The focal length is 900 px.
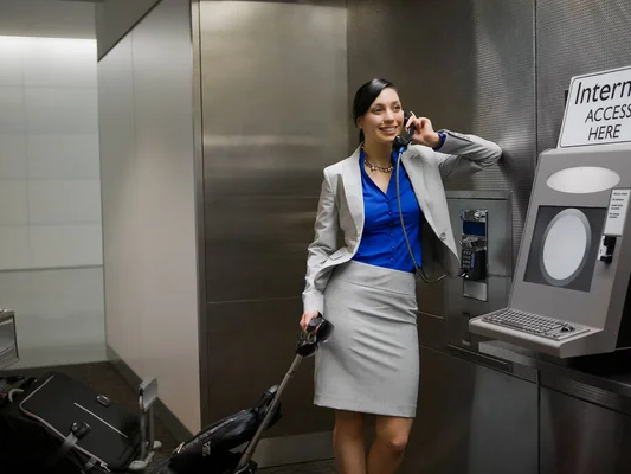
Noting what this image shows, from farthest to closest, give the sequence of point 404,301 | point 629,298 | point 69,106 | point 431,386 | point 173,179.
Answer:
point 69,106
point 173,179
point 431,386
point 404,301
point 629,298

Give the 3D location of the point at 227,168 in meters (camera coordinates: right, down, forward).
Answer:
(-0.45, -0.35, 4.62)

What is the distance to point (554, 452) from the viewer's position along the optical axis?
3.26 meters

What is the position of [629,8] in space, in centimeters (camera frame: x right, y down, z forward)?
(100, -72, 284)

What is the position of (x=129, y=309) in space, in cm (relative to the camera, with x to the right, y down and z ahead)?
(-130, 51, 631)

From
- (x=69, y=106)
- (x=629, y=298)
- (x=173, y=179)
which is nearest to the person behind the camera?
(x=629, y=298)

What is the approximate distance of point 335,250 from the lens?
3.51 m

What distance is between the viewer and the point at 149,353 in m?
5.80

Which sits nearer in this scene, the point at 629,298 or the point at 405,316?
the point at 629,298

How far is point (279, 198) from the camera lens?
4736 mm

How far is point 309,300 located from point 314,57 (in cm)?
190

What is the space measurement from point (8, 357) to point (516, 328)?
2.06 meters

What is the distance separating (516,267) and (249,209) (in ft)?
6.56

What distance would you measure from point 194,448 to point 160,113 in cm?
246

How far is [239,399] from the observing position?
4.71 metres

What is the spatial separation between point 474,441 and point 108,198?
368 cm

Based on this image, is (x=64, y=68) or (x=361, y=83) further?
(x=64, y=68)

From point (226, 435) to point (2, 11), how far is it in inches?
149

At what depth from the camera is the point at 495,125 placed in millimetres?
3563

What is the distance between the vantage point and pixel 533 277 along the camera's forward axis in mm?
2894

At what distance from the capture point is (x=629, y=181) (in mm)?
2579

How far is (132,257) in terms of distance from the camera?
20.2ft

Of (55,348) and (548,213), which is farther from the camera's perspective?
(55,348)
